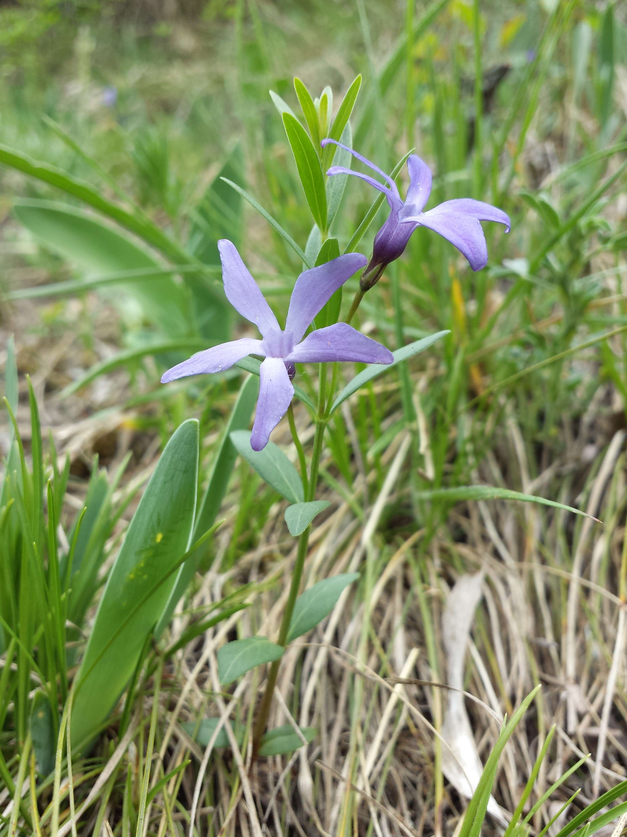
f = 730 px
[request] Which sits further from the lens, the lanceolate green leaf seen at (x=139, y=577) or the herbaceous periwinkle plant?
[reply] lanceolate green leaf
[request] Let me know the length of the herbaceous periwinkle plant. (in cm) Number only.
[reply] 11.8
[request] Looking at the green grass blade seen at (x=494, y=495), how wide is it? (in cm) Number only.
[reply] 0.3
[request] Can u tell how long the five-petaled violet flower seen at (x=285, y=338) is
(in cm) Number only.
[reply] 4.0
[request] Which sits further from the lens, the five-petaled violet flower seen at (x=285, y=338) or the green grass blade seen at (x=494, y=495)?
[reply] green grass blade
